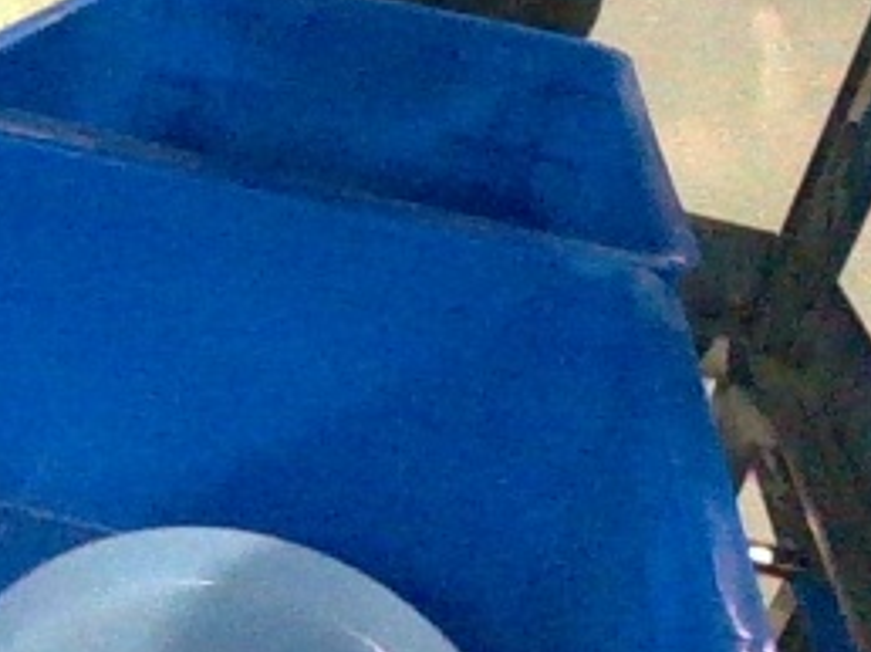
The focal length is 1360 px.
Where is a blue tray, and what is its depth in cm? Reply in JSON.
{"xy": [271, 79], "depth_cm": 94.3}
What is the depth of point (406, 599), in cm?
54.3
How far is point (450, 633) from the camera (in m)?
0.539
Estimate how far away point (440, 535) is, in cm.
53.1
